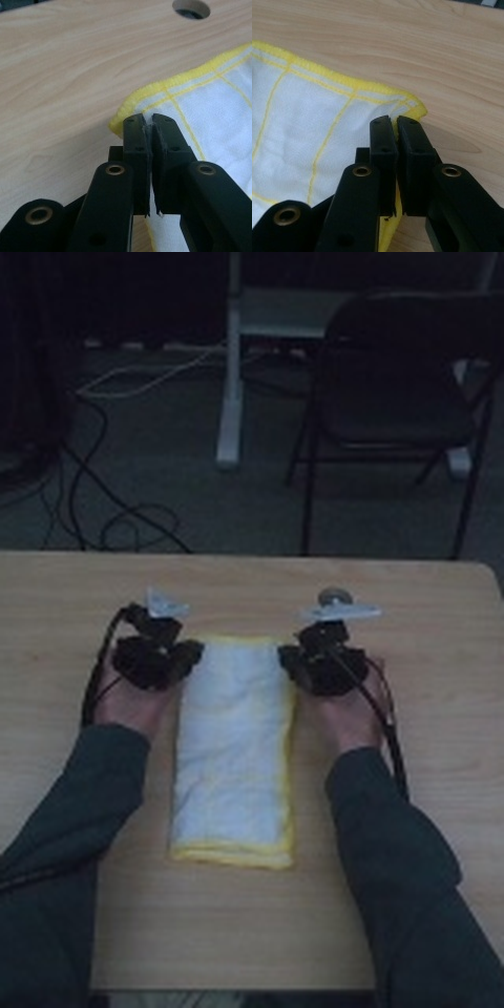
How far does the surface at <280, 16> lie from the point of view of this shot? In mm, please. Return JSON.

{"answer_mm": 304}

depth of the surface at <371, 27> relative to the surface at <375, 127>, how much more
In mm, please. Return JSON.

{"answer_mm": 181}

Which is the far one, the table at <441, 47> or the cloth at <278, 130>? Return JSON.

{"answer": "table"}

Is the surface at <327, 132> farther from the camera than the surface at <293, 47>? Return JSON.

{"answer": false}

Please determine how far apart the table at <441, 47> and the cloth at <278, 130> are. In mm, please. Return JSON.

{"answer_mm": 188}

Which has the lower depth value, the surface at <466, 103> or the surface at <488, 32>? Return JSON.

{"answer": "surface at <466, 103>"}

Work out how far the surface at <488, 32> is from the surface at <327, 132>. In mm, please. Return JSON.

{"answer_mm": 224}

